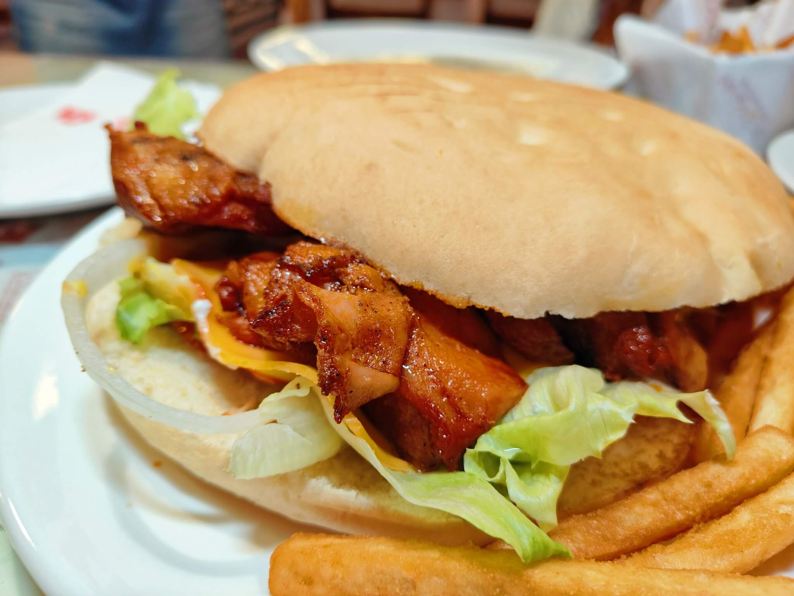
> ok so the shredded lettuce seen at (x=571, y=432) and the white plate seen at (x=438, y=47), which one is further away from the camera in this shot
white plate
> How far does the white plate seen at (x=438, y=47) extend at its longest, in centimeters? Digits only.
22.6
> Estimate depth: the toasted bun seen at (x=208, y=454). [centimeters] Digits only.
17.1
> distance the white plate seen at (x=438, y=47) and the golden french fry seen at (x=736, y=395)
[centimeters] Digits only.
33.1
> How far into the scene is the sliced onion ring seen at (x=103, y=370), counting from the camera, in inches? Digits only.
6.8
